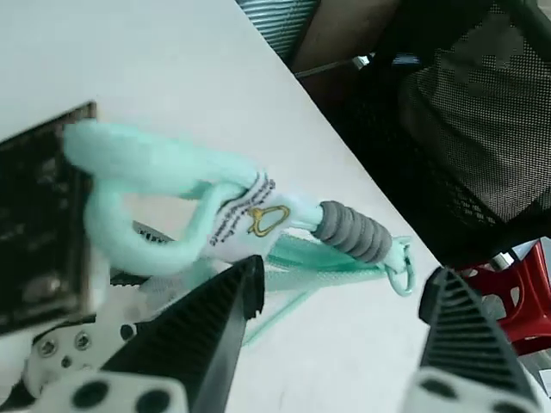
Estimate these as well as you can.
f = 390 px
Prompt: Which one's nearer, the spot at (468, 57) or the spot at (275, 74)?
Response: The spot at (275, 74).

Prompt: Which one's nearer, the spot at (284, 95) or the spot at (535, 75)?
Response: The spot at (284, 95).

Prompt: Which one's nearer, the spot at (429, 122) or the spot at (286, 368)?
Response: The spot at (286, 368).

